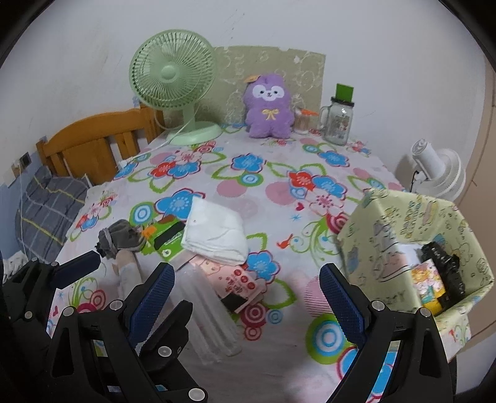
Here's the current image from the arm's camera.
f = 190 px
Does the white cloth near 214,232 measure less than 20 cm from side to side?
Yes.
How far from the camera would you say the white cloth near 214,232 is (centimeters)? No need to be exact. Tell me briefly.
That's 20 cm.
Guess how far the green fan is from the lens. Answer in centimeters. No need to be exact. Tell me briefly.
The depth is 30 cm.
